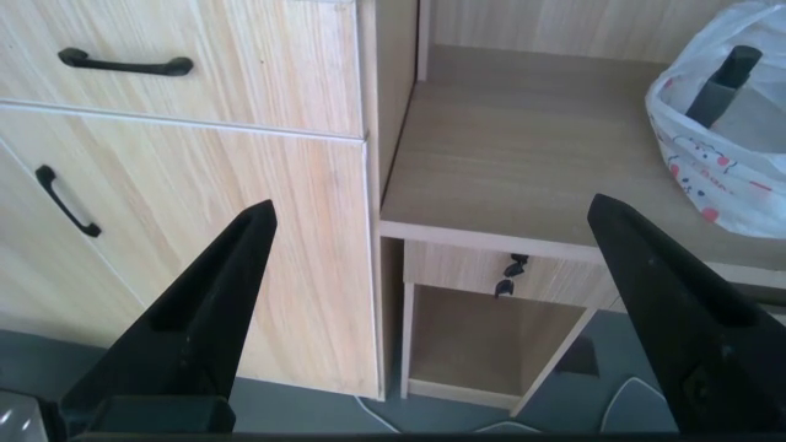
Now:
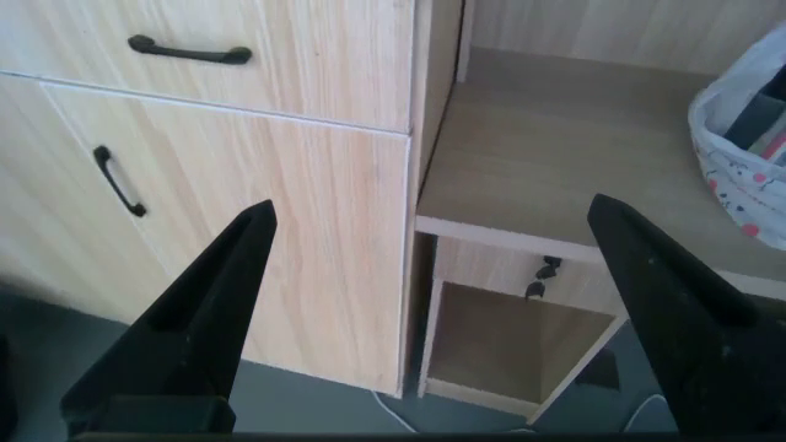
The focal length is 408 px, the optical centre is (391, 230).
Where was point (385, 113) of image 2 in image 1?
[337, 119]
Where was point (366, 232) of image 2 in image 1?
[331, 240]
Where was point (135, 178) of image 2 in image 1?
[84, 197]
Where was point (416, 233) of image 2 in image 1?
[383, 239]
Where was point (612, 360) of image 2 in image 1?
[590, 346]
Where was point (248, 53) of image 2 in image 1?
[189, 63]
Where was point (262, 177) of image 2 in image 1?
[218, 189]
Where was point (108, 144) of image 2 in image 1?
[51, 163]
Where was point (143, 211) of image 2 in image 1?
[97, 231]
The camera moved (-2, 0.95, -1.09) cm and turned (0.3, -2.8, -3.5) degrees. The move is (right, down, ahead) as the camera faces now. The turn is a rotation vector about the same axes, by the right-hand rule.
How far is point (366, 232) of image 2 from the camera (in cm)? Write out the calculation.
Match in image 1: (331, 240)
Lens distortion: small
Without the rotation = (331, 240) rotated by (-0.3, 2.8, 3.5) degrees = (351, 239)
Shift in x = 351 - 366 = -15 px
Pixels from centre = 351 - 391 = -40 px
Depth = (focal length * move right - pixels from centre * move ahead) / shift = (408 * (-2) - (-40) * (-1.09)) / (-15) = (-816 - 43.6) / (-15) = -859.6 / (-15) = 57.3 cm
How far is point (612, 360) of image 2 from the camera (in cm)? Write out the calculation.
Match in image 1: (590, 346)
Lens distortion: small
Without the rotation = (590, 346) rotated by (-0.3, 2.8, 3.5) degrees = (608, 364)
Shift in x = 608 - 612 = -4 px, too small to triangulate
Estimated depth: about 110.2 cm
